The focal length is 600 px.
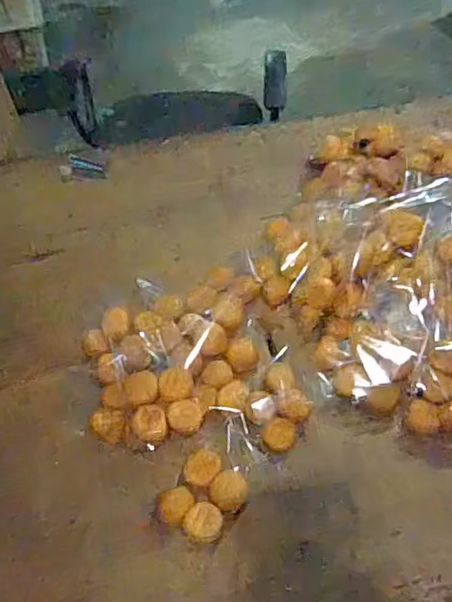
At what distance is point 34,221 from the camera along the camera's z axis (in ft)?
3.767

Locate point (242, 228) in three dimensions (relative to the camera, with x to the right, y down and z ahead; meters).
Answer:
(0.032, -0.128, 1.134)

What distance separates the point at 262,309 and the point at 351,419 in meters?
0.239

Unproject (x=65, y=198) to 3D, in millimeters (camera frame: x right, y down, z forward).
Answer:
(-297, -184, 1176)

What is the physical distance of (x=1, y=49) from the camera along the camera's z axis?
2247 mm

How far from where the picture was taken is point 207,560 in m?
0.714

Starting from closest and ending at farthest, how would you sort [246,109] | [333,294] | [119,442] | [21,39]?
[119,442], [333,294], [246,109], [21,39]

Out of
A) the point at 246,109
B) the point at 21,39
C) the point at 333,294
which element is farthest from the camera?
the point at 21,39

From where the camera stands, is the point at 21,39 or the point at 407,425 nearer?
the point at 407,425

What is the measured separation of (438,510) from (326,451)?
16.7 cm

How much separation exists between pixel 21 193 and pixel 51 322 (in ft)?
1.032

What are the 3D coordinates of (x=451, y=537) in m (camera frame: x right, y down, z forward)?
(0.290, 0.303, 0.713)

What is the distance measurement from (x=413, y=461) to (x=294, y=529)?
0.630 feet

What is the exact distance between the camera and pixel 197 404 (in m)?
0.817

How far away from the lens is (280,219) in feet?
3.642

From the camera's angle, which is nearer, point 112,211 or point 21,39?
point 112,211

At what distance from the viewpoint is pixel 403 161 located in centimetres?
107.2

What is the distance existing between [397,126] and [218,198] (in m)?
0.380

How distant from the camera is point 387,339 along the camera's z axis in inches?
34.33

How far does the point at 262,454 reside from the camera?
0.798 metres

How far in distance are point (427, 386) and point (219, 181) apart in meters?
0.604

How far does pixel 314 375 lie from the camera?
871 millimetres

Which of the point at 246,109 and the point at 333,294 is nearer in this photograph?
the point at 333,294
